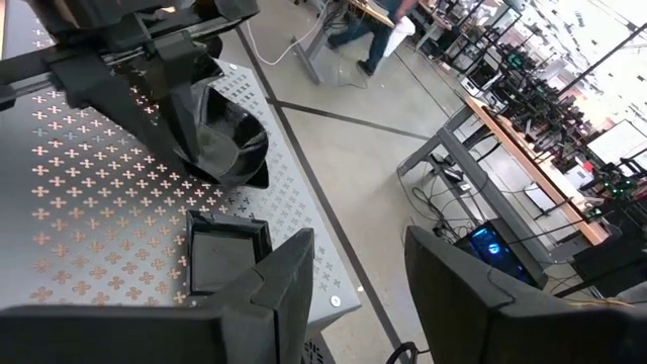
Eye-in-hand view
the rounded plate seen at (227,141) left or right of hand ... Left.
the rounded plate seen at (227,141) forward distance from tips along the gripper's pointing direction ... 17.9 cm.
